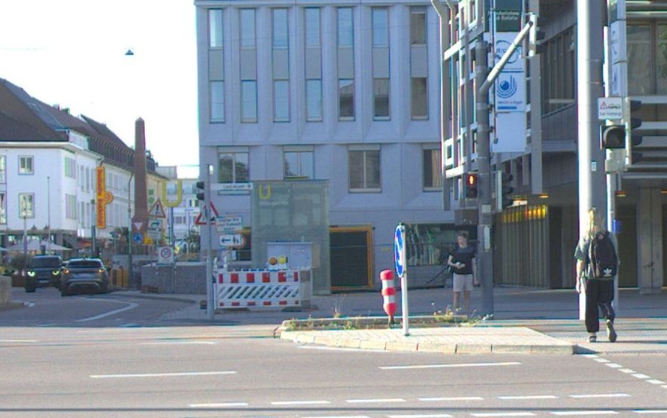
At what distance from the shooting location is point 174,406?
22.2 metres

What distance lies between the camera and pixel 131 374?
26.3 m

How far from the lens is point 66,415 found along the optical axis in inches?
842

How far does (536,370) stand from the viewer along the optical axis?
26.3 meters

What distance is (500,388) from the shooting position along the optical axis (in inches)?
944

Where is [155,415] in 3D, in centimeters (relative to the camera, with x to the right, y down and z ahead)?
(-145, 167, 2136)

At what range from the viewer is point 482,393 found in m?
23.5

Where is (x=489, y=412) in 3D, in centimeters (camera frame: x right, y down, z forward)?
(127, 164, 2118)

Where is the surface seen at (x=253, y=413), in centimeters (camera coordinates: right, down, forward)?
(-65, 166, 2139)

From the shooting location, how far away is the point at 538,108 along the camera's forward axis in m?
66.8

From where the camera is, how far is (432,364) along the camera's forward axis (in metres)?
27.1

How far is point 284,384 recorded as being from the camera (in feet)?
81.4
